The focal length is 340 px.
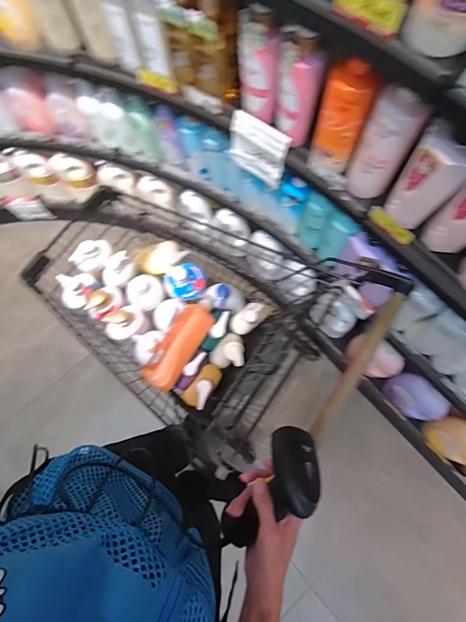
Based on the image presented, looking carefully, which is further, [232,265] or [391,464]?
[232,265]

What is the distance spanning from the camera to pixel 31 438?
139.0 centimetres

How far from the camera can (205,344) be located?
2.841 ft

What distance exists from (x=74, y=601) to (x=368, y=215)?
727 mm

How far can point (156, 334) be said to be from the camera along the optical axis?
872 mm

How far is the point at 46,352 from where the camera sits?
150.4 cm

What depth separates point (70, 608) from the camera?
0.229 m

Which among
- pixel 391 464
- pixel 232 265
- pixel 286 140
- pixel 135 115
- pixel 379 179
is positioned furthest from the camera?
pixel 232 265

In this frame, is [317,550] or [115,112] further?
[317,550]

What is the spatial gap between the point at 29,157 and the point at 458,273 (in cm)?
149.1

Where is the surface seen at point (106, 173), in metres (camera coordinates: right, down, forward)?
(-0.484, -0.525, 1.291)

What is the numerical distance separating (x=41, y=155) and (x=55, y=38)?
54.4 centimetres

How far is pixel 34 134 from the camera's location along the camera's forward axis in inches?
47.01

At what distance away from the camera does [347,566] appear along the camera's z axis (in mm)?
1271

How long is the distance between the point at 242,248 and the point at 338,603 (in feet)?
4.604

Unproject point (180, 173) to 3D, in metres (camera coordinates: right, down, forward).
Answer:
(-0.182, -0.472, 1.165)

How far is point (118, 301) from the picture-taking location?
2.807 ft

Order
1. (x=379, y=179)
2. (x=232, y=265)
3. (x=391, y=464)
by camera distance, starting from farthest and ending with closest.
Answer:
(x=232, y=265), (x=391, y=464), (x=379, y=179)

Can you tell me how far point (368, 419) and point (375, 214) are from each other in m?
0.937

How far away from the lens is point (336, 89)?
567 mm

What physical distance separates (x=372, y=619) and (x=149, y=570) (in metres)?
1.429

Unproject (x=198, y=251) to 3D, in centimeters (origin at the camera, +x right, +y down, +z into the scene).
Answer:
(-17.8, -30.4, 173.5)

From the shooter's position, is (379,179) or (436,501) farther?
(436,501)
